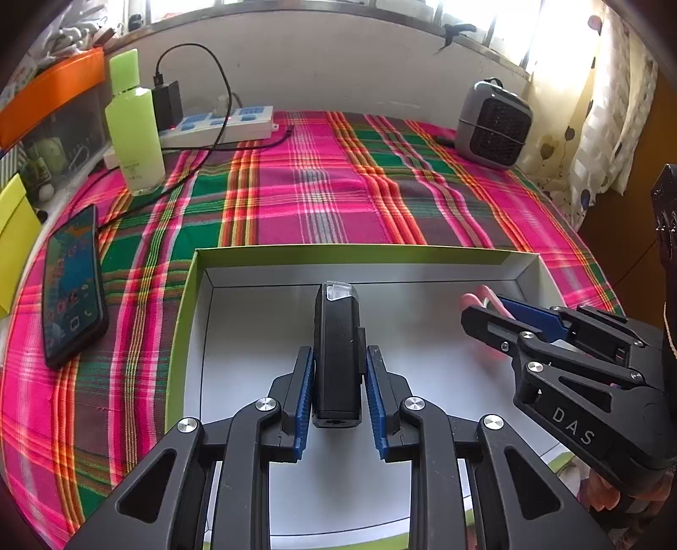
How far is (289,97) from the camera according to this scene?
0.39 m

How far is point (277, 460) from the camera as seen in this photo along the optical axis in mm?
66

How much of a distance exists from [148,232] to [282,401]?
188mm

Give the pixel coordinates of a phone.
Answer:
(71, 288)

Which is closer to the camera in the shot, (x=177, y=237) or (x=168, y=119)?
(x=177, y=237)

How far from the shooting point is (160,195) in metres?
0.20

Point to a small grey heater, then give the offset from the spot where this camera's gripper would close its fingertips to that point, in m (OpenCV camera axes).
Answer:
(493, 125), offset (0.221, -0.265, 0.139)

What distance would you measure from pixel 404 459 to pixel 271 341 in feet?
0.31

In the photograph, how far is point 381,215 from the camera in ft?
0.69

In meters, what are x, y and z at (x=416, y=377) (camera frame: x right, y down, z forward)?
(0.044, 0.050, 0.135)

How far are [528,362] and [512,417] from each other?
73 millimetres

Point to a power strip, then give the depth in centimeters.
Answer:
(216,125), 25.1 centimeters

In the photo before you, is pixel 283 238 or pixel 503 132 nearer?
pixel 283 238

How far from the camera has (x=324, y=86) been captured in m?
0.39

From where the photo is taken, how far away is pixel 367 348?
0.12 metres

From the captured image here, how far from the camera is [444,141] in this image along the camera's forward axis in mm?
350

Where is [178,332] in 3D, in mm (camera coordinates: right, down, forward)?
(-70, 20, 98)

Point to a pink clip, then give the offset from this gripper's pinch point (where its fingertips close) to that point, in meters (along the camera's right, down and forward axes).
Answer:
[475, 303], offset (0.085, -0.025, 0.014)

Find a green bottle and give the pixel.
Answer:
[133, 123]

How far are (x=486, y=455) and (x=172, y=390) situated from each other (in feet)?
0.37

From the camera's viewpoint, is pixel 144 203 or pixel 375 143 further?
pixel 375 143

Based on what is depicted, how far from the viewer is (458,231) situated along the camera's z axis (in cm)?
21.5
